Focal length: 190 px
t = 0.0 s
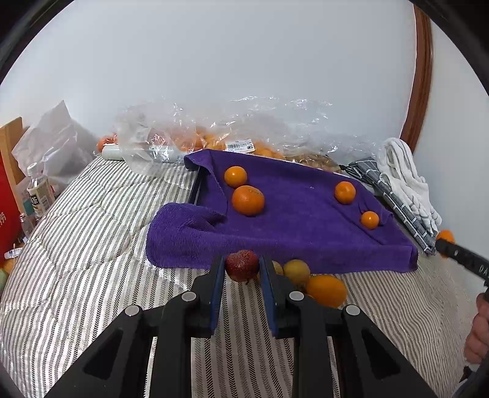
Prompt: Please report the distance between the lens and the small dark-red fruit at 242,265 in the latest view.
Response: 113 mm

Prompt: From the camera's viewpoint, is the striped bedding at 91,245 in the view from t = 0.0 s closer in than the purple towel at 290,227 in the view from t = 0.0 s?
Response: yes

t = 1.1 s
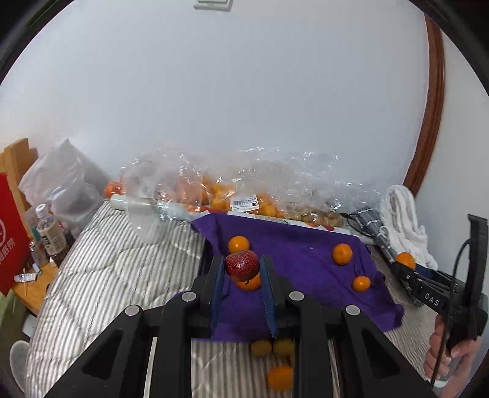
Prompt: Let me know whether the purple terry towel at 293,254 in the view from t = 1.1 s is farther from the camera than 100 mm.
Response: yes

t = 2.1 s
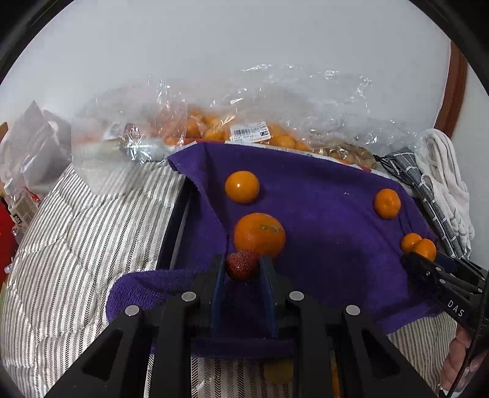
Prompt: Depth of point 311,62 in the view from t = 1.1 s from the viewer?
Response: 323 mm

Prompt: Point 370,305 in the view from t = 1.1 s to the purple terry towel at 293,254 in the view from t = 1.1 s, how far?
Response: 181 mm

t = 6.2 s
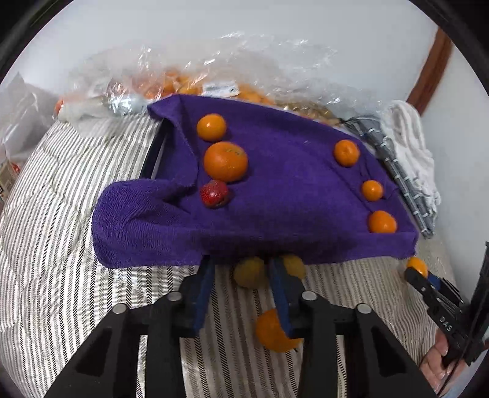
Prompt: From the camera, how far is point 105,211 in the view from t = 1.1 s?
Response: 317 mm

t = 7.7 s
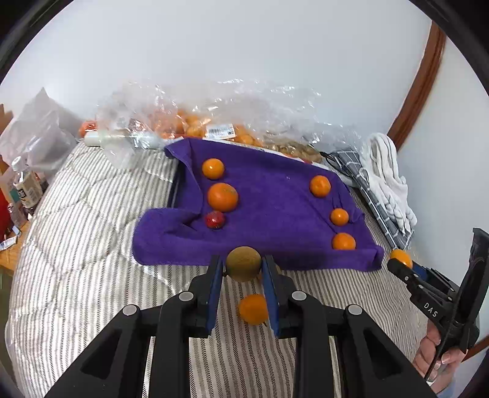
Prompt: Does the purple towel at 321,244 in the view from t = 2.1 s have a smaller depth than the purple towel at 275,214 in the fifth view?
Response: yes

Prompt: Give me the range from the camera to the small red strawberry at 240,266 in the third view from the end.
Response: 114 mm

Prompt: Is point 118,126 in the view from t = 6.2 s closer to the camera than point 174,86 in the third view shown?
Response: yes

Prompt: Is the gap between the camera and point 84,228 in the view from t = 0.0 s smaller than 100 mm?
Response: no

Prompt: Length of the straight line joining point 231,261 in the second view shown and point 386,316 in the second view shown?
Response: 284 mm

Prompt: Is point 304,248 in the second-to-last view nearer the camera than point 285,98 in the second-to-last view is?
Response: yes

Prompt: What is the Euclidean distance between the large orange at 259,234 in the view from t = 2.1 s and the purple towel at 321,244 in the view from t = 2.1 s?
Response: 76 mm

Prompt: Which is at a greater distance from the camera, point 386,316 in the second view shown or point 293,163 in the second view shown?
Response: point 293,163 in the second view shown

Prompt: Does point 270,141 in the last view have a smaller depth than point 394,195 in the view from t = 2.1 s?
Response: no

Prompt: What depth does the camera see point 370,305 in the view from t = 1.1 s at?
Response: 245 mm

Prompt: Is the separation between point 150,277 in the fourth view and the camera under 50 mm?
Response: no

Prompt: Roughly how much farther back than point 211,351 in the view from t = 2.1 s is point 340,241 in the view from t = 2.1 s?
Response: 97 mm

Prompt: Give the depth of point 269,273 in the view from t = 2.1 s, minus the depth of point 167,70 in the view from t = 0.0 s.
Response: -234 mm

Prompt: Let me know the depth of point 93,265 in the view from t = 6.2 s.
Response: 107 mm

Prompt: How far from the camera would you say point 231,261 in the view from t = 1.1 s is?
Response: 117 mm

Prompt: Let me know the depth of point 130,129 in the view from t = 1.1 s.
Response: 382 mm

